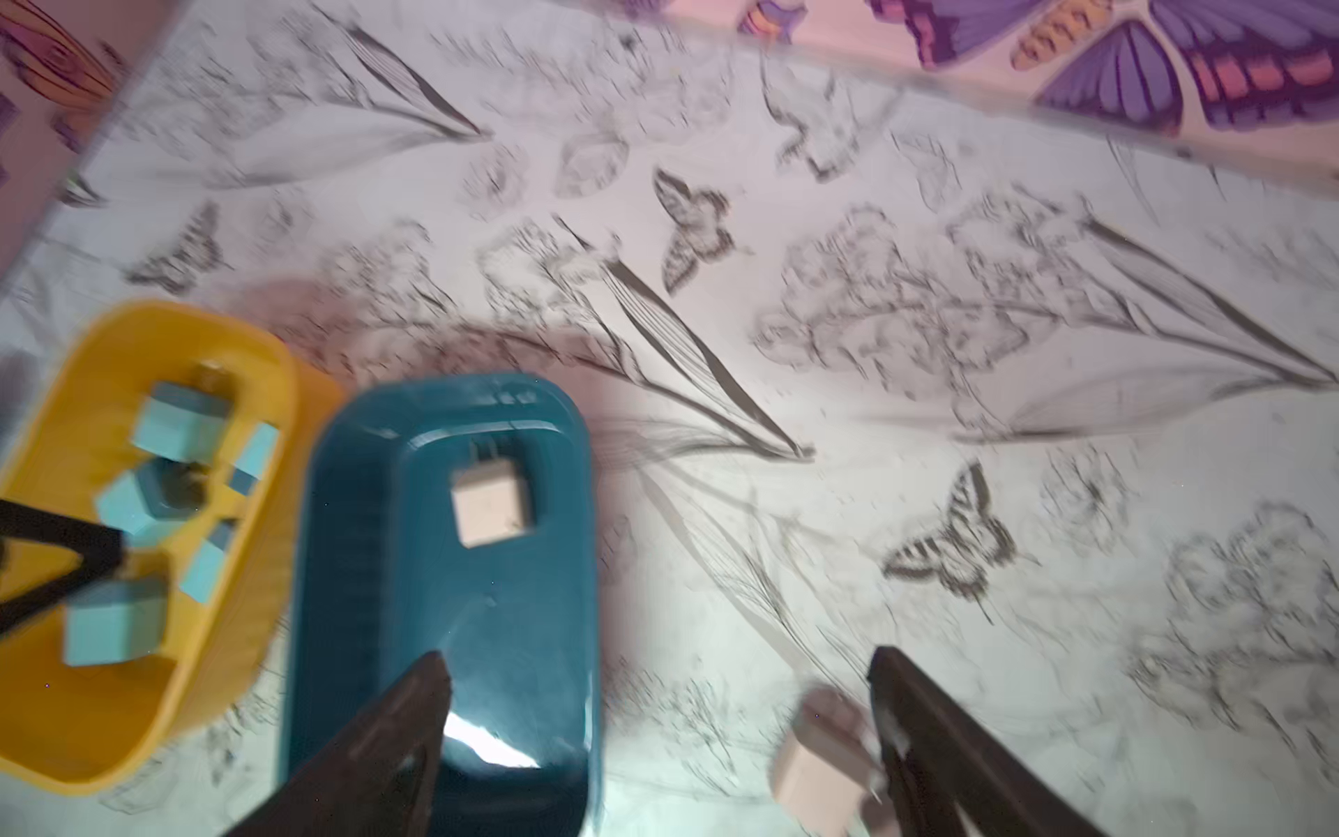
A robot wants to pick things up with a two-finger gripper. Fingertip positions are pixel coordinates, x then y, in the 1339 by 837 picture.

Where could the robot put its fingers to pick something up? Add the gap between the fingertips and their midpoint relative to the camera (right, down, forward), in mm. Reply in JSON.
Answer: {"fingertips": [[483, 436], [501, 578]], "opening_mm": 89, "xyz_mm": [-111, 57, 312]}

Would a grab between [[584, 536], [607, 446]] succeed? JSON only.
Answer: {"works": false, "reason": "too_narrow"}

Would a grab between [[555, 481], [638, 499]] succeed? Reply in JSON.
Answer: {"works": true}

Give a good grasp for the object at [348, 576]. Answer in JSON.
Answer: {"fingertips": [[556, 478], [631, 482]]}

